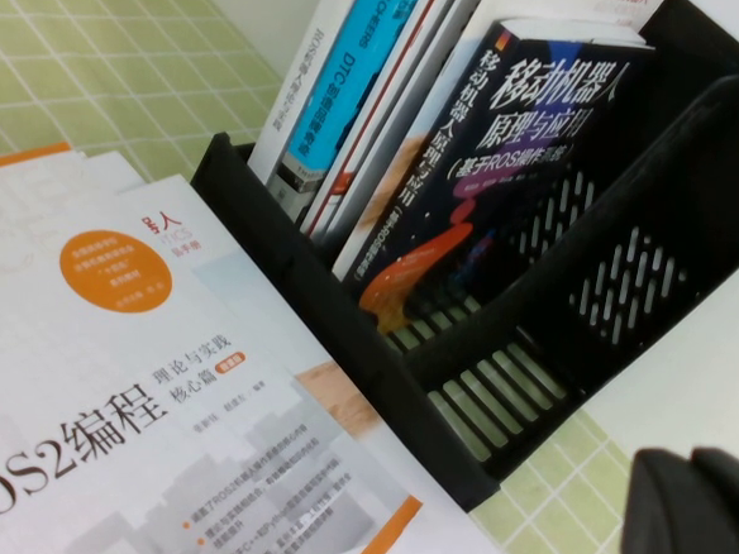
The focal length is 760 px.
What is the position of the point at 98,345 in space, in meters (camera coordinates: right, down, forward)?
(-0.116, 0.030, 0.330)

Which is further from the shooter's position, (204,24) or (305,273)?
(204,24)

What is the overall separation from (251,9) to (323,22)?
1.181 feet

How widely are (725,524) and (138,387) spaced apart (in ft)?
0.90

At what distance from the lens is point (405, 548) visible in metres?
0.35

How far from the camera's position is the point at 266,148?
45.2 centimetres

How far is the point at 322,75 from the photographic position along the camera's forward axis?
1.377 feet

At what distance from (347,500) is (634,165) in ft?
0.89

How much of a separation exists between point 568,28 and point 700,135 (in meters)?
0.13

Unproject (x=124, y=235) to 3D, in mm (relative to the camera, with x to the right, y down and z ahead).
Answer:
(-121, -20, 380)

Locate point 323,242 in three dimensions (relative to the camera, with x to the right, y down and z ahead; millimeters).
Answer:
(-28, -21, 467)

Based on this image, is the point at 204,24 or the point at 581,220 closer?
the point at 581,220

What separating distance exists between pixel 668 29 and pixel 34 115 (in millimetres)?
430

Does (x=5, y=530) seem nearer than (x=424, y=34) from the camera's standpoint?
Yes

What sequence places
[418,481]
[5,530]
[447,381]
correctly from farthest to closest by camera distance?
[447,381], [418,481], [5,530]

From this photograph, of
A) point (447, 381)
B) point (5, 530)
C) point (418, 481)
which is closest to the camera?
point (5, 530)

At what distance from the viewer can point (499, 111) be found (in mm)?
436

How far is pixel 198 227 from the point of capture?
1.353 ft

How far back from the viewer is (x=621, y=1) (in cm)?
47.4

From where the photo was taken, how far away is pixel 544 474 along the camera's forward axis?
21.86 inches

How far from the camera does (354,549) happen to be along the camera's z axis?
1.075ft

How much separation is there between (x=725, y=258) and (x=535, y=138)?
0.16 meters

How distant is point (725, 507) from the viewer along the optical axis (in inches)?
3.63
